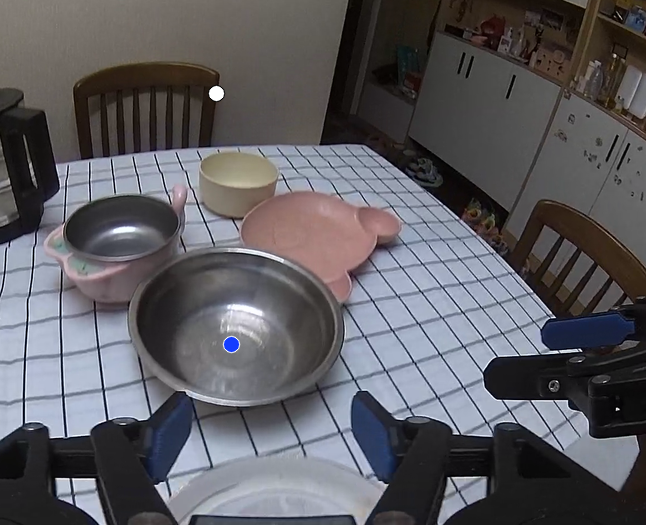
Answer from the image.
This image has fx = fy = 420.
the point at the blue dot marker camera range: 0.390 meters
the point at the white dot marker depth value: 1.198 meters
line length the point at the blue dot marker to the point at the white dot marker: 1.039 meters
